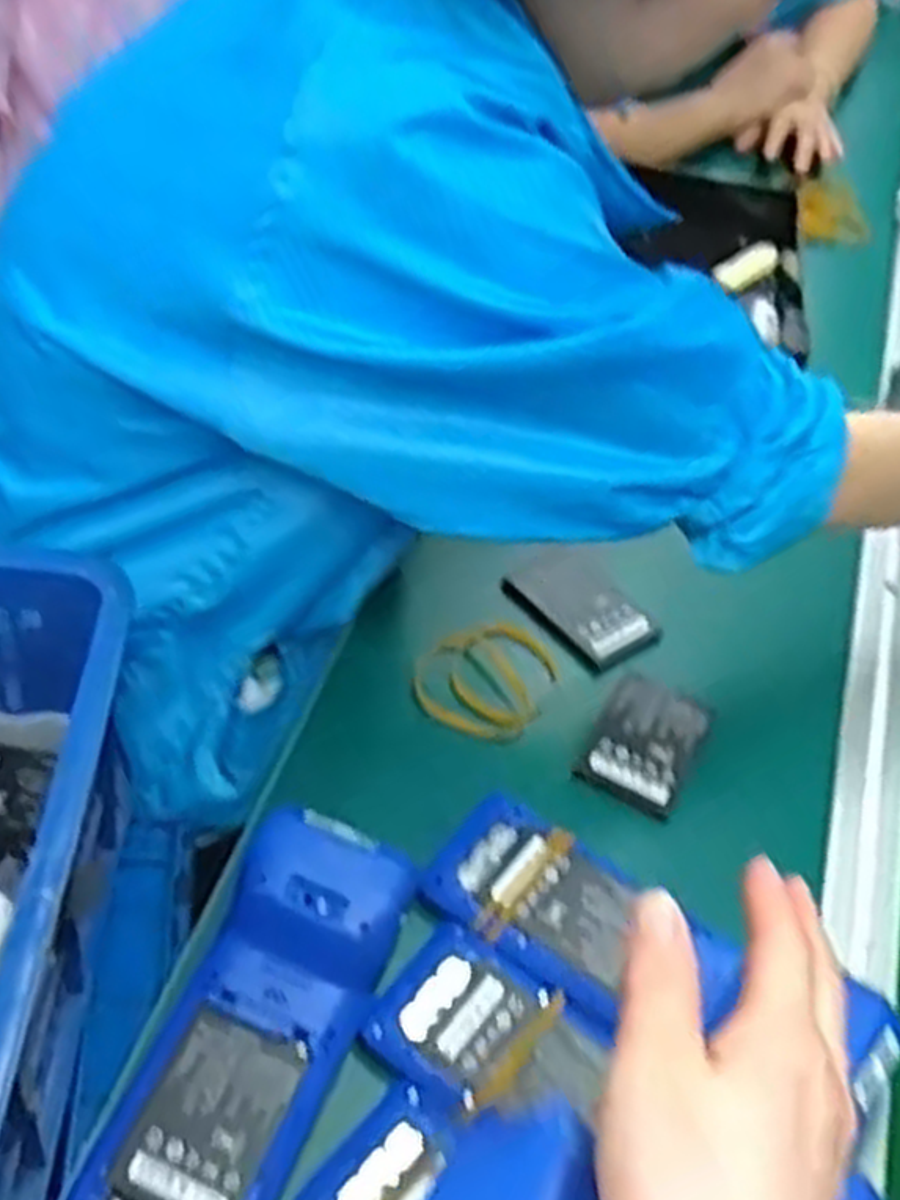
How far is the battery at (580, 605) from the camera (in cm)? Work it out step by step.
Edges: (530, 555), (630, 661)
Real size: about 9.4 cm
Apparent size = sqrt((630 - 530)^2 + (661 - 555)^2) = 146 px
Focal length: about 1210 px
Distance from the camera = focal length * real size / apparent size = 1210 * 9.4 / 146 = 77.9 cm
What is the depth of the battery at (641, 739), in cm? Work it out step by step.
Edges: (670, 688), (619, 802)
Real size: about 7.3 cm
Apparent size = sqrt((670 - 619)^2 + (802 - 688)^2) = 125 px
Distance from the camera = focal length * real size / apparent size = 1210 * 7.3 / 125 = 70.7 cm
